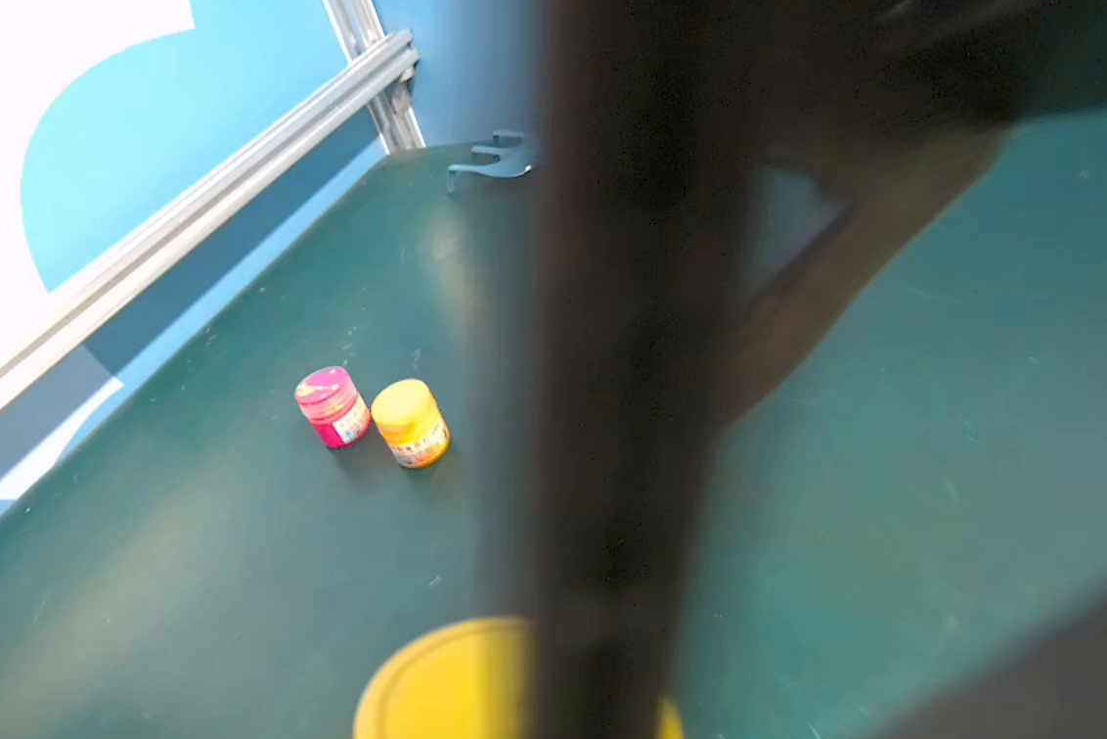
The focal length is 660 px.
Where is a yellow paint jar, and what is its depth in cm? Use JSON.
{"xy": [442, 702], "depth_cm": 7.2}
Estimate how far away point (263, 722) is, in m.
0.273
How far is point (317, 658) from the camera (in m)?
0.288
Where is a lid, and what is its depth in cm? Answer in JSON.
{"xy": [403, 403], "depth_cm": 33.9}
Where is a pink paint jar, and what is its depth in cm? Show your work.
Pixel: (332, 403)
Opposite edges: (313, 373), (354, 441)
Size in pixels = √((354 - 313)² + (441 - 373)²) = 79 px
True size ≈ 4.3 cm
Depth = focal length · true size / size in pixels = 660 · 4.3 / 79 = 35.9 cm
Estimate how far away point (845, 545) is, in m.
0.251
